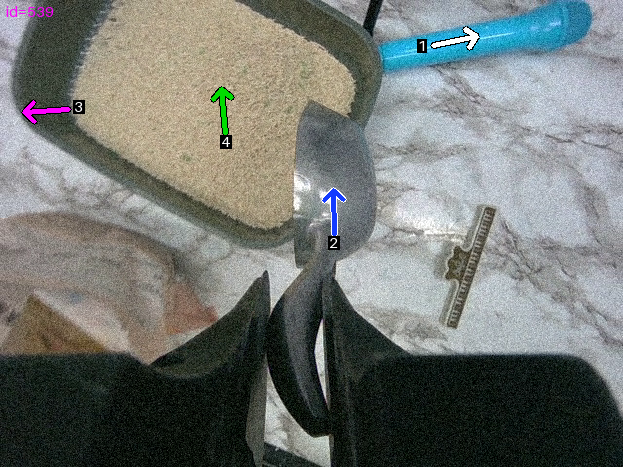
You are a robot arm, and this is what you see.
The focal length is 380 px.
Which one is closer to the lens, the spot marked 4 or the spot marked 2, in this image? spot marked 2
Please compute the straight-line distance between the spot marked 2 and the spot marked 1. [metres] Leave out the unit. 0.337
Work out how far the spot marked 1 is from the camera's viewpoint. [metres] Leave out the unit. 0.401
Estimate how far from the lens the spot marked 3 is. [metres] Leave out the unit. 0.394
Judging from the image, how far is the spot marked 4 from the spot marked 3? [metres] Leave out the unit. 0.204
